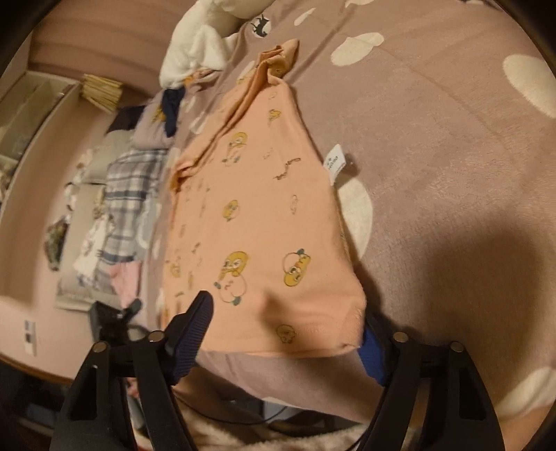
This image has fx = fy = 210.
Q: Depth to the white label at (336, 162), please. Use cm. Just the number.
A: 11.4
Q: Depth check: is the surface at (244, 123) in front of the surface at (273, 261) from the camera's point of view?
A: No
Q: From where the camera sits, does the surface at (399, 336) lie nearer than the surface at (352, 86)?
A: Yes
